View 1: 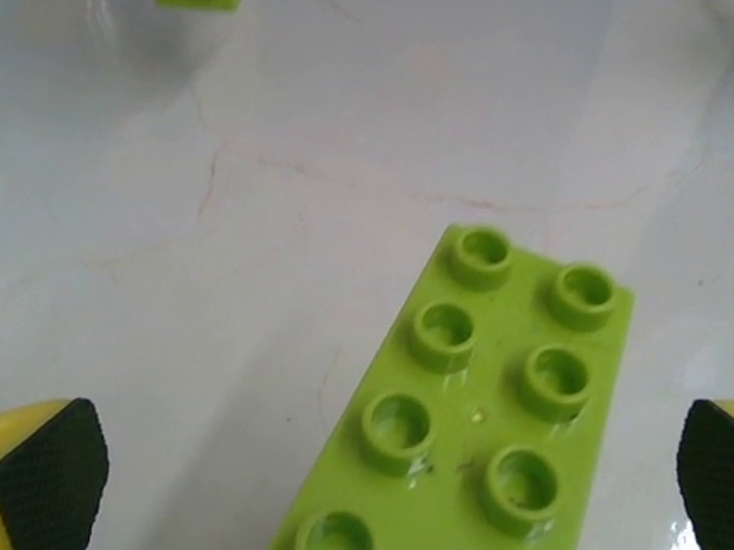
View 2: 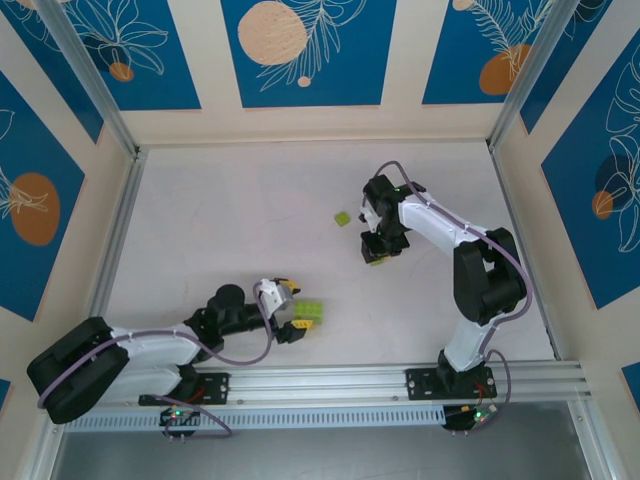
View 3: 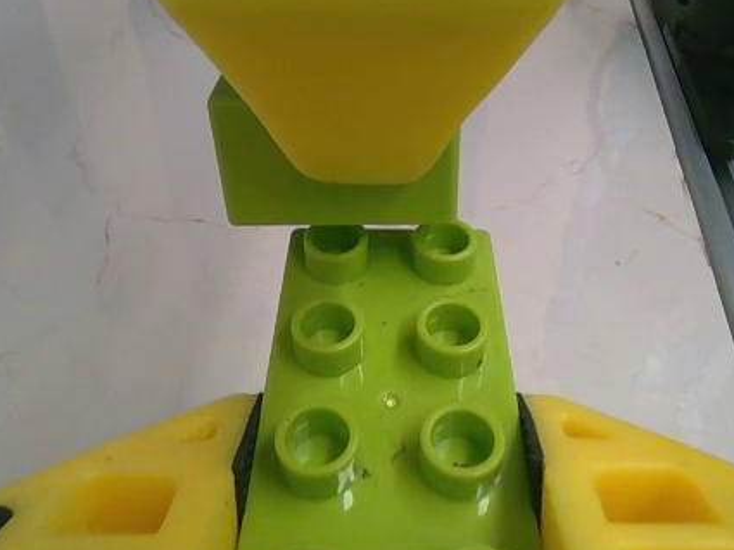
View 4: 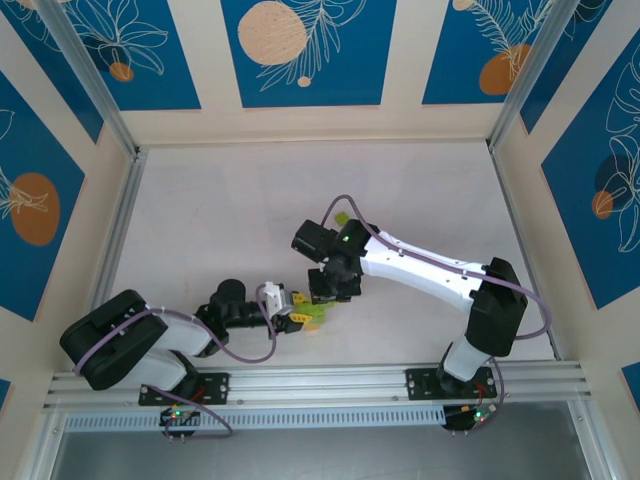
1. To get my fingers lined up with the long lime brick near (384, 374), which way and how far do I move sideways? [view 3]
0.1 cm left
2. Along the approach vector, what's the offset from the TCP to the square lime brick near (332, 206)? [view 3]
1.5 cm
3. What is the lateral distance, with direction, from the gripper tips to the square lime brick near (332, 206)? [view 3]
0.8 cm left
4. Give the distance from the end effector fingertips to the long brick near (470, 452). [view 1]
1.4 cm
